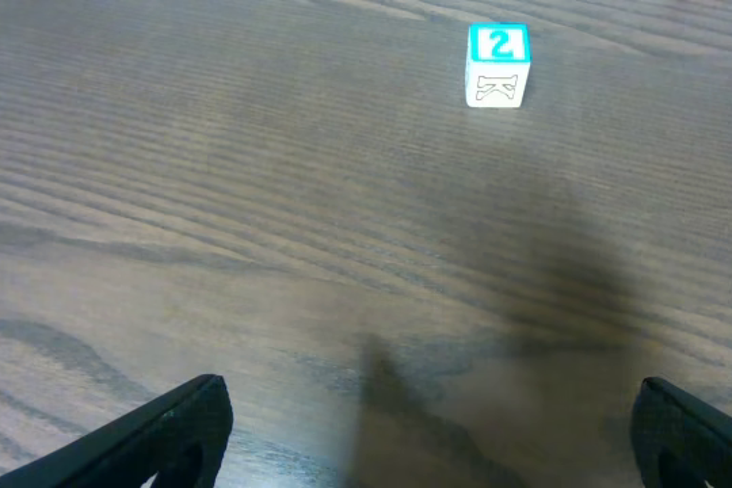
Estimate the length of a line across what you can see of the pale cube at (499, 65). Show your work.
True span ≈ 3.0 cm
Opposite edges: (466, 65), (529, 65)
Span in the image = 529 − 466 = 63 px
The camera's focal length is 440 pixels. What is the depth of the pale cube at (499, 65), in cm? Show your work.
Distance from the camera = focal length × true span / span in the image = 440 × 3.0 / 63 = 21.0 cm
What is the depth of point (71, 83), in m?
0.248
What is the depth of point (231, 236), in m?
0.202
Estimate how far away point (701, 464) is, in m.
0.072
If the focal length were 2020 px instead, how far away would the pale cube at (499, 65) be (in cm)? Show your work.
Distance from the camera = focal length × true span / span in the image = 2020 × 3.0 / 63 = 96.2 cm
